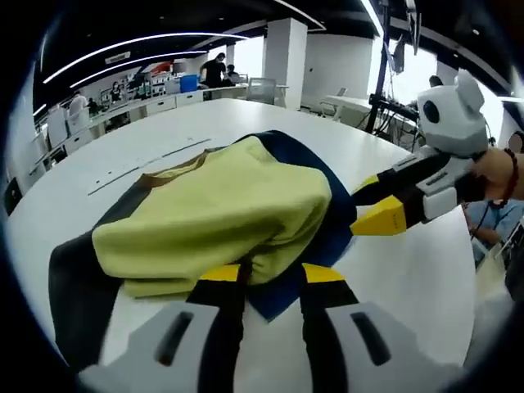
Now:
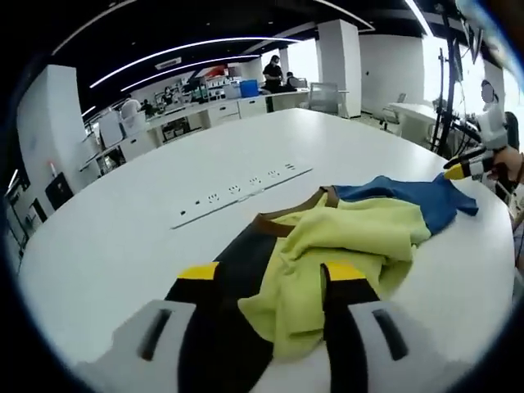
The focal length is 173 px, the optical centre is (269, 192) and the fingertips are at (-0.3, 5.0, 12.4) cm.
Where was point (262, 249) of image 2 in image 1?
[138, 197]
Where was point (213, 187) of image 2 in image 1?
[126, 159]
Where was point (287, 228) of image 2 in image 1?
[164, 181]
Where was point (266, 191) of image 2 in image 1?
[164, 157]
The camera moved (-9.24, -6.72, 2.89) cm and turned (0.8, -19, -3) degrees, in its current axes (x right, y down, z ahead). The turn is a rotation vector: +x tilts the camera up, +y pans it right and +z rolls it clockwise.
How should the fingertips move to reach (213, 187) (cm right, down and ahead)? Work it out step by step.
In image 1: (126, 159)
Lens distortion: too large to triangulate
Depth by eye ≈ 33.2 cm
Right of the camera ≈ -11.3 cm
Down from the camera ≈ -1.1 cm
Offset = (right, down, depth) − fingertips = (-11.3, -1.1, 33.2) − (-0.3, 5.0, 12.4) = (-11.0, -6.1, 20.8) cm
Would closing now pinch that exact spot? no
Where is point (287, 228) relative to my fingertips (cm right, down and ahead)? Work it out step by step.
In image 1: (164, 181)
Lens distortion: too large to triangulate
Depth by eye ≈ 21.8 cm
Right of the camera = (x − centre x) × depth ÷ focal length = (287 − 269) × 21.8 ÷ 173 = 2.3 cm
Down from the camera = (y − centre y) × depth ÷ focal length = (228 − 192) × 21.8 ÷ 173 = 4.5 cm
Offset = (right, down, depth) − fingertips = (2.3, 4.5, 21.8) − (-0.3, 5.0, 12.4) = (2.6, -0.5, 9.4) cm
Would closing now pinch that exact spot? no
